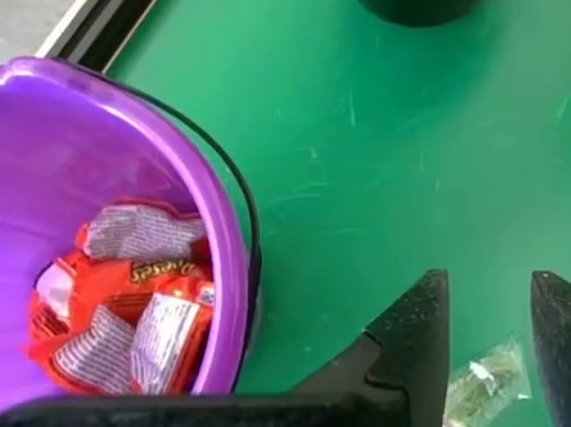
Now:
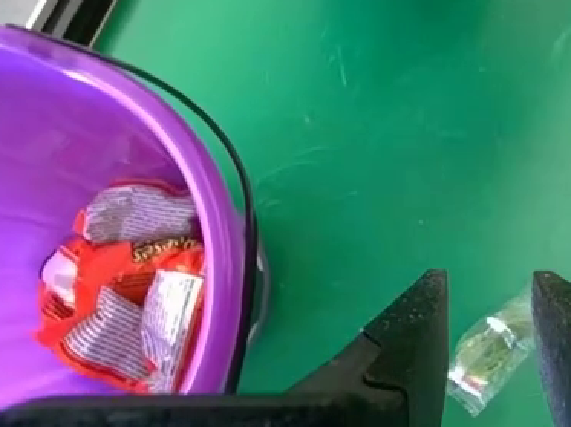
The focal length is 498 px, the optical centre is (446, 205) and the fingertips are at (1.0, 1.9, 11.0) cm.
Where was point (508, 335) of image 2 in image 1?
[490, 383]
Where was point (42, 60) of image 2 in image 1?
[79, 92]
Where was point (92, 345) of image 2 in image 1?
[81, 362]
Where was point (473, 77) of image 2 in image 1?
[476, 129]
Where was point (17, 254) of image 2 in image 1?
[13, 264]
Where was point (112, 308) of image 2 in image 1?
[106, 327]
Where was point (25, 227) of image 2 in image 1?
[24, 237]
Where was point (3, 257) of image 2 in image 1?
[0, 266]
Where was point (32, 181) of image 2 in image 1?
[36, 193]
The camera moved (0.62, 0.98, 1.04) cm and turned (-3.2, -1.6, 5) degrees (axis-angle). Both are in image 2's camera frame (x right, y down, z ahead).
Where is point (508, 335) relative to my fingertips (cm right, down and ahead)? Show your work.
Same point in image 1: (490, 383)
Lens distortion: small
Corrected for the turn = (490, 383) rotated by (3.2, 1.6, -5) degrees = (517, 348)
Disparity in y = 348 - 335 = 13 px
Pixels from centre = 348 - 205 = 143 px
Depth = (focal length · move down - pixels from centre · move ahead) / disparity = (498 · 0.98 - 143 · 1.04) / 13 = (488.04 - 148.72) / 13 = 339.32 / 13 = 26.1 cm
Right of the camera = (x - centre x) · depth / focal length = (508 - 446) · 26.1 / 498 = 3.2 cm
Down from the camera = (y - centre y) · depth / focal length = (335 - 205) · 26.1 / 498 = 6.8 cm
Offset = (right, down, depth) - fingertips = (3.2, 6.8, 26.1) - (1.0, 1.9, 11.0) = (2.2, 4.9, 15.1) cm
Is that point where the fingertips would close? no
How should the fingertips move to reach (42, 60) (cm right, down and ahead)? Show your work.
Same point in image 1: (79, 92)
Lens distortion: small
Corrected for the turn = (79, 92) rotated by (3.2, 1.6, -5) degrees = (86, 97)
Disparity in x = 86 - 42 = 44 px
Pixels from centre = 86 - 446 = -360 px
Depth = (focal length · move right - pixels from centre · move ahead) / disparity = (498 · 0.62 - (-360) · 1.04) / 44 = (308.76 - (-374.4)) / 44 = 683.16 / 44 = 15.5 cm
Right of the camera ≈ -12.8 cm
Down from the camera ≈ -4.6 cm
Offset = (right, down, depth) - fingertips = (-12.8, -4.6, 15.5) - (1.0, 1.9, 11.0) = (-13.8, -6.5, 4.5) cm
Is that point where the fingertips would close? no
